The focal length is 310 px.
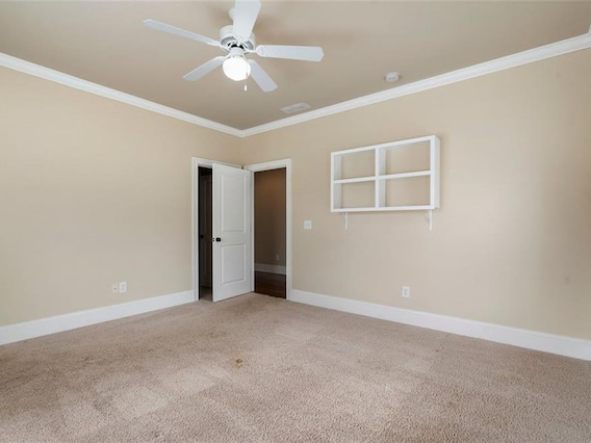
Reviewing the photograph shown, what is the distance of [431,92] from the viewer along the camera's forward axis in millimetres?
3350

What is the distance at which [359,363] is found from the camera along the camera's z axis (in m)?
2.54

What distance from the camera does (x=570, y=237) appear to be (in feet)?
8.72

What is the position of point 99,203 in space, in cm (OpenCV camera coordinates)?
(-221, -20, 346)

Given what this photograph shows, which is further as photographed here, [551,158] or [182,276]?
[182,276]

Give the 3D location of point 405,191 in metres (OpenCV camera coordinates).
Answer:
(1.23, -0.33, 3.53)

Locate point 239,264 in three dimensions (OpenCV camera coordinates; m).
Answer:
(-0.87, 0.67, 4.83)

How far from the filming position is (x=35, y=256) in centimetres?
301

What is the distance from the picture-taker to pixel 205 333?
125 inches

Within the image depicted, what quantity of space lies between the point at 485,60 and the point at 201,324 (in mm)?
3882

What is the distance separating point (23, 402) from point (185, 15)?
9.26 ft

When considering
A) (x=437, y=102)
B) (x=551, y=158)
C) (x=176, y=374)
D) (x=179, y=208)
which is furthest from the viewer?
(x=179, y=208)

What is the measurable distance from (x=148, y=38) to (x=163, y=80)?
30.4 inches

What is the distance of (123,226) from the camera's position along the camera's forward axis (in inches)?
144

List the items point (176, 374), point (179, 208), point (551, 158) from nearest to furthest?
point (176, 374), point (551, 158), point (179, 208)

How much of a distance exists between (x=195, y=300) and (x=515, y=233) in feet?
12.8

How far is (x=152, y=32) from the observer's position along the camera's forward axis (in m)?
2.44

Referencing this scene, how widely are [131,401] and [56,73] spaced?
3185mm

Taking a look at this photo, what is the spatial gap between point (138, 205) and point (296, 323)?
94.0 inches

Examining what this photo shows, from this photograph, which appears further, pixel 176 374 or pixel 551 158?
pixel 551 158

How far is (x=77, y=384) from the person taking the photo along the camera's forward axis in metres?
2.16

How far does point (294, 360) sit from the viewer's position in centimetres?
259

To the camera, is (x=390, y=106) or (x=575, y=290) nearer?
(x=575, y=290)
